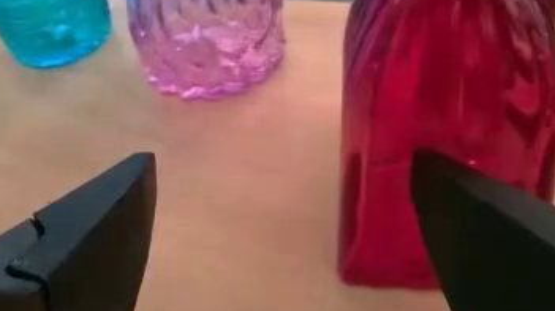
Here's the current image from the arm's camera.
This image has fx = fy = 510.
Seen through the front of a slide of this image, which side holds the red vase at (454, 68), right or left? Right
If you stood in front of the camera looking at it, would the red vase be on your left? Yes
